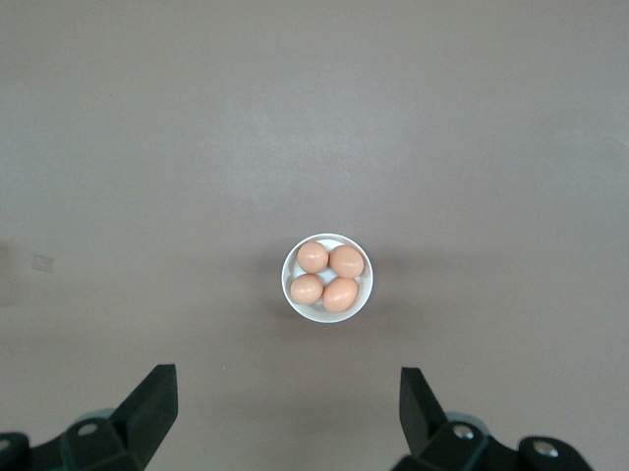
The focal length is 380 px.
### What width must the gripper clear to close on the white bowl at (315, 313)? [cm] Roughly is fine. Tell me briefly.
12 centimeters, roughly.

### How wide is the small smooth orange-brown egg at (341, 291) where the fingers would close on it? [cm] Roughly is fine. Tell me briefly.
About 4 centimeters, judging by the image.

